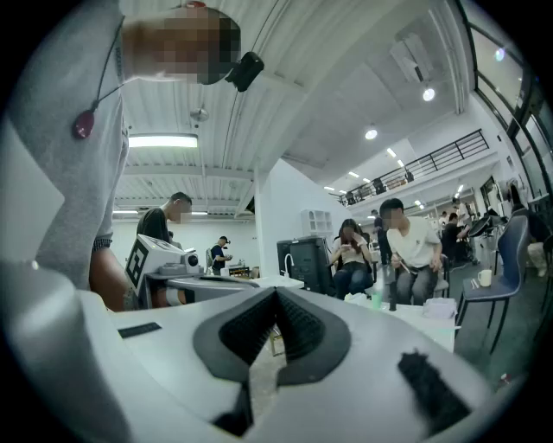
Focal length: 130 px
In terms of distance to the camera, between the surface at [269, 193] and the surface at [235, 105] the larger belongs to the surface at [269, 193].
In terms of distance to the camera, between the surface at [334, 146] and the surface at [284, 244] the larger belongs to the surface at [334, 146].
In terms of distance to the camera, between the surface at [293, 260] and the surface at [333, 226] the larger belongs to the surface at [333, 226].
